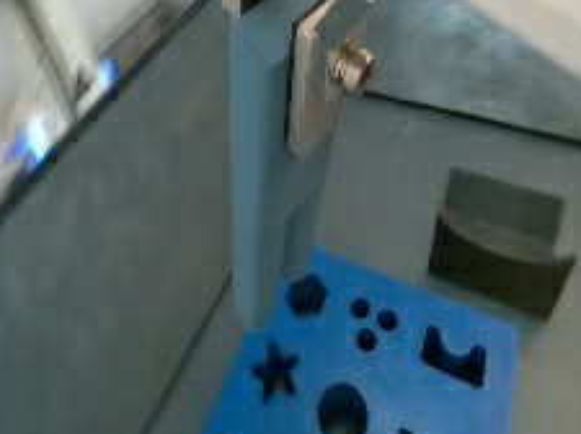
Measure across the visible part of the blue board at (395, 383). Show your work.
Actual size ≈ 24.6 cm
Edges: (225, 383), (512, 383)
Apparent size = 512 - 225 = 287 px
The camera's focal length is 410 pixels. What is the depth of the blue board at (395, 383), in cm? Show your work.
Depth = focal length * actual size / apparent size = 410 * 24.6 / 287 = 35.1 cm
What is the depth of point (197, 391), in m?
0.43
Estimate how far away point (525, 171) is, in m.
0.52
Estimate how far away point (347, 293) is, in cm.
40.8
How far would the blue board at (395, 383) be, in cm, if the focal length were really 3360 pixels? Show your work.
Depth = focal length * actual size / apparent size = 3360 * 24.6 / 287 = 288.0 cm
